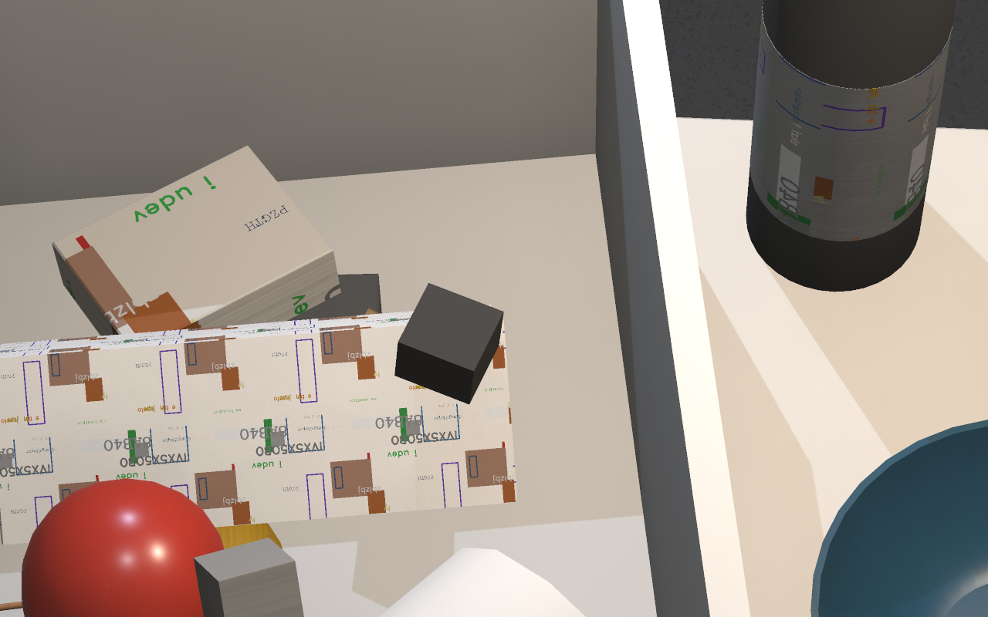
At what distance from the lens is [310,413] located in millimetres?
1305

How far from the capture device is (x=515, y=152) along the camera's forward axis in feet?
5.002

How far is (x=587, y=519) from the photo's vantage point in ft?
4.707

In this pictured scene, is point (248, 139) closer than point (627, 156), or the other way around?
point (627, 156)

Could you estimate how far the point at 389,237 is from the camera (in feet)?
4.954

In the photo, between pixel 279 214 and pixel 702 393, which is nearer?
pixel 702 393

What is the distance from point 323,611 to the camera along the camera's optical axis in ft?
4.640

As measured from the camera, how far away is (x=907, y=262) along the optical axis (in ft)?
4.928

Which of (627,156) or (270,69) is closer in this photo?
(627,156)

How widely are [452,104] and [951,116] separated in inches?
39.28

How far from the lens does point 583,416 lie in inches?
57.51

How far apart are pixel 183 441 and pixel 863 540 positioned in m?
0.284

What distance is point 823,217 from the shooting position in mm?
1448

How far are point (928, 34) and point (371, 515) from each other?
30.4cm

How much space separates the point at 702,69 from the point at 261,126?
3.274 feet

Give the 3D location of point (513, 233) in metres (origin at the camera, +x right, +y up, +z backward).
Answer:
(0.009, 0.033, -1.510)

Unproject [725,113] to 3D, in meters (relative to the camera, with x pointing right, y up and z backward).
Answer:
(0.162, 0.136, -2.432)
